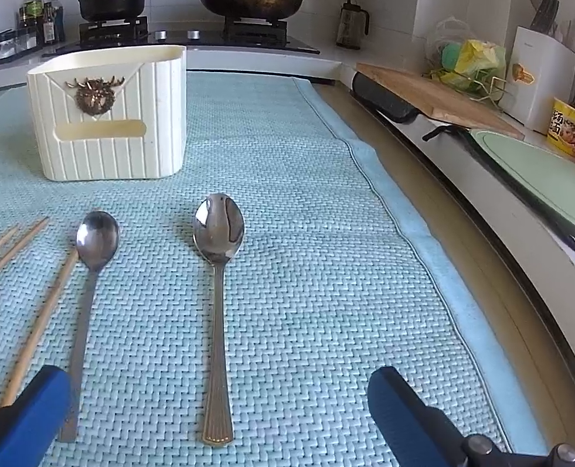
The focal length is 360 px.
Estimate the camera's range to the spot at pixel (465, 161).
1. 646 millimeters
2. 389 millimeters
2
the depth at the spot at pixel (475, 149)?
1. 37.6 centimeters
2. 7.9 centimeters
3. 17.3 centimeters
1
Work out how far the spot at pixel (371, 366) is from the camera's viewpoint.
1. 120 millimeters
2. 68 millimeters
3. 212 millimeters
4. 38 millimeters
3
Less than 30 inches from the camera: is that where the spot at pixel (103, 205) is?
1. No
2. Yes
2
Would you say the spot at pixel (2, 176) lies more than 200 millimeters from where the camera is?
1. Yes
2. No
1
